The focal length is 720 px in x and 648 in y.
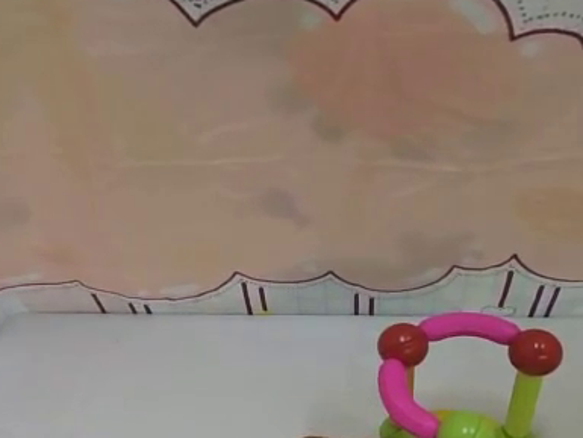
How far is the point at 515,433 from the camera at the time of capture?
52.6 centimetres

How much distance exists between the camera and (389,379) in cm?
46.1

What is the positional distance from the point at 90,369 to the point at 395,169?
354 millimetres

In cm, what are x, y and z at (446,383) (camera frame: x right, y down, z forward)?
(16.4, 19.2, 74.5)

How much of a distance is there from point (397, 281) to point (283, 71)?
9.83 inches

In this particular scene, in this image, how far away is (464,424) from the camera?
0.415 m

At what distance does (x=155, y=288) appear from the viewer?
2.267ft

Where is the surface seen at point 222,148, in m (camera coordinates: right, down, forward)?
(-0.050, -0.056, 0.546)

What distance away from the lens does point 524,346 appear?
463 millimetres

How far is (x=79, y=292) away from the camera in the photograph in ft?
2.299

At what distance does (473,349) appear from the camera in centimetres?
72.7

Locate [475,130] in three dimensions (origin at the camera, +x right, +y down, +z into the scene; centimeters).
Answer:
(12.7, -6.6, 50.8)

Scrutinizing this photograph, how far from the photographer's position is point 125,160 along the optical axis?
563 mm

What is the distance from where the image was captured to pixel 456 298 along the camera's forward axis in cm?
65.1
